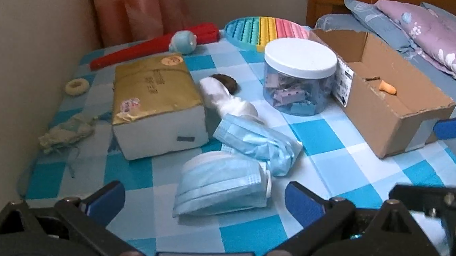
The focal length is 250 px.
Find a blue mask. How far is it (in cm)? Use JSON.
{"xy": [261, 143], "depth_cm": 23.6}
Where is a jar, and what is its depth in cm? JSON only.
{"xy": [299, 66], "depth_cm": 27.3}
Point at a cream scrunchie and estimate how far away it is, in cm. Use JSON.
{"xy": [76, 86], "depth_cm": 39.7}
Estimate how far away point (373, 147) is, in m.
0.245
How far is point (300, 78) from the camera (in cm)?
27.6
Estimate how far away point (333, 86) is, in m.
0.320
